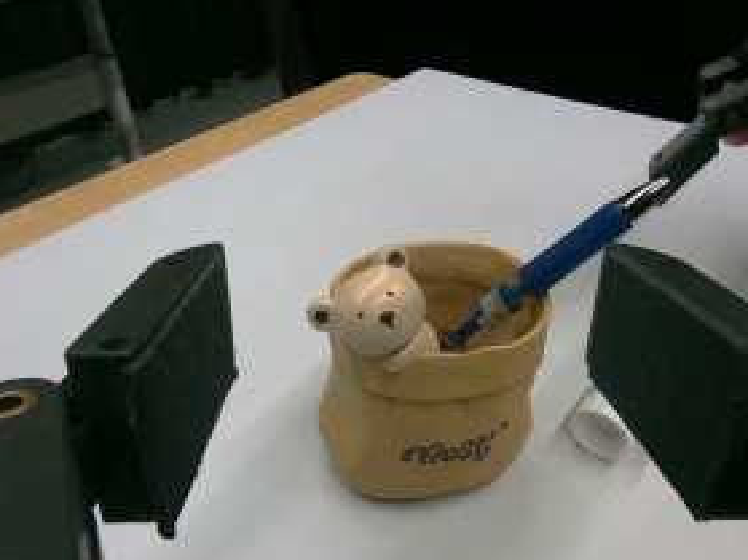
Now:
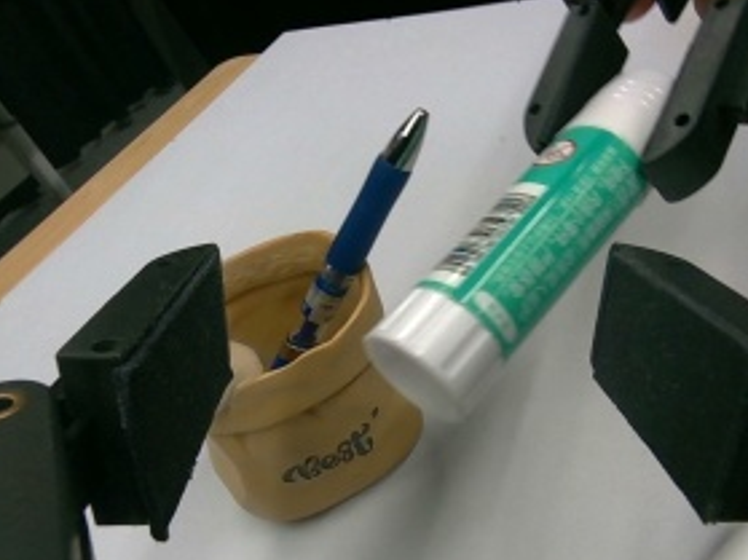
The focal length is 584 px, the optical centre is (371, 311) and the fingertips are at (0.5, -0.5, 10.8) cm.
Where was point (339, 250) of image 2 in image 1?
[534, 270]
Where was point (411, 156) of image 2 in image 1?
[642, 213]
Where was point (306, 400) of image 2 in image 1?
[465, 390]
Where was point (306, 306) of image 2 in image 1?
[479, 309]
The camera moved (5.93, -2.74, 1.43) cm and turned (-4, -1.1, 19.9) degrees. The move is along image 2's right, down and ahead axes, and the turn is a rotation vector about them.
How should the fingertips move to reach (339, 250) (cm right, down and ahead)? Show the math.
Same point in image 1: (534, 270)
Lens distortion: small
Without the rotation = (534, 270) rotated by (4, 1.1, -19.9) degrees = (517, 173)
Parallax in x = 517 - 339 = 178 px
Pixels from centre = 517 - 371 = 146 px
Depth = (focal length · move right - pixels from centre · move ahead) / parallax = (584 · 5.93 - 146 · 1.43) / 178 = (3463.12 - 208.78) / 178 = 3254.34 / 178 = 18.3 cm
Right of the camera = (x - centre x) · depth / focal length = (339 - 371) · 18.3 / 584 = -1.0 cm
Down from the camera = (y - centre y) · depth / focal length = (250 - 311) · 18.3 / 584 = -1.9 cm
From the fingertips = (right, down, depth) - fingertips = (-1.0, -1.9, 18.3) - (0.5, -0.5, 10.8) = (-1.5, -1.4, 7.5) cm
Is that point where the fingertips would close? no
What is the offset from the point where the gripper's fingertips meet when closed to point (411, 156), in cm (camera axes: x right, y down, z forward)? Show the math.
Same point in image 1: (642, 213)
Lens distortion: small
Without the rotation = (642, 213) rotated by (4, 1.1, -19.9) degrees = (603, 79)
Parallax in x = 603 - 411 = 192 px
Pixels from centre = 603 - 371 = 232 px
Depth = (focal length · move right - pixels from centre · move ahead) / parallax = (584 · 5.93 - 232 · 1.43) / 192 = (3463.12 - 331.76) / 192 = 3131.36 / 192 = 16.3 cm
Right of the camera = (x - centre x) · depth / focal length = (411 - 371) · 16.3 / 584 = 1.1 cm
Down from the camera = (y - centre y) · depth / focal length = (156 - 311) · 16.3 / 584 = -4.3 cm
From the fingertips = (right, down, depth) - fingertips = (1.1, -4.3, 16.3) - (0.5, -0.5, 10.8) = (0.6, -3.8, 5.5) cm
Is that point where the fingertips would close? no
